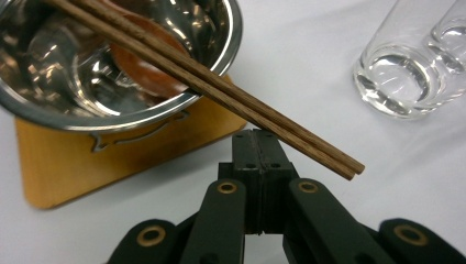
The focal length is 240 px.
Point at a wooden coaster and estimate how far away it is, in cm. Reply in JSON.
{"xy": [67, 171], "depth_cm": 13.9}
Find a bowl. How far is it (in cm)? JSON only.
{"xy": [67, 90], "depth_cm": 14.7}
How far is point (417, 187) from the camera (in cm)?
15.1
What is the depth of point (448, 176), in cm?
15.6
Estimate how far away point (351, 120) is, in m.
0.17
